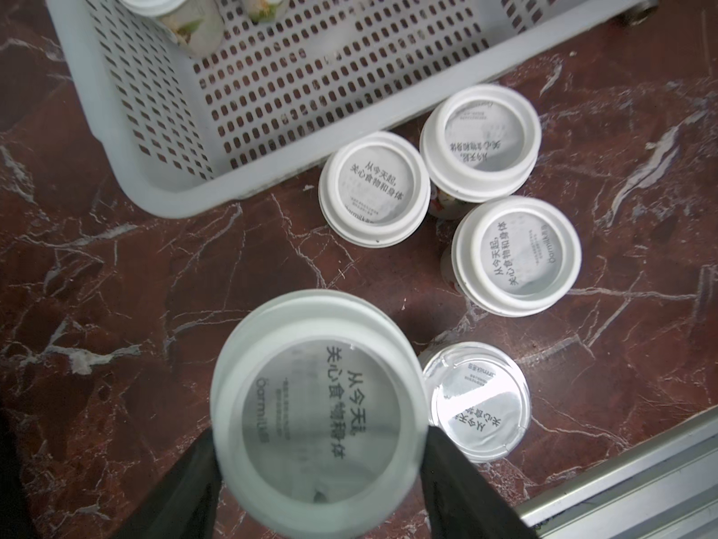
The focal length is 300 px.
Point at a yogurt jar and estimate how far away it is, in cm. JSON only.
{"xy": [318, 408], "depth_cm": 9.7}
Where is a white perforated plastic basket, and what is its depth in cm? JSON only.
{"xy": [208, 128], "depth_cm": 27.7}
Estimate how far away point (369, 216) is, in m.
0.197
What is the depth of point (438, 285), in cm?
26.1
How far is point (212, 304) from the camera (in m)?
0.270
